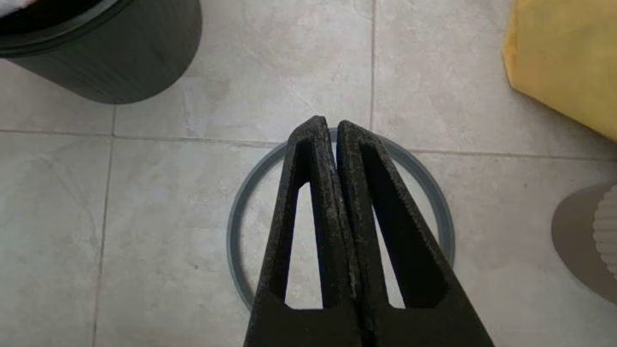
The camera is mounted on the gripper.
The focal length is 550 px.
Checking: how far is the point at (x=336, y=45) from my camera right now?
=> 25.9 in
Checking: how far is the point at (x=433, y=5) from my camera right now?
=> 26.2 in
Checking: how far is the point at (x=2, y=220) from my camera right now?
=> 24.5 in
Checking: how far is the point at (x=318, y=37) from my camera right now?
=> 25.9 in
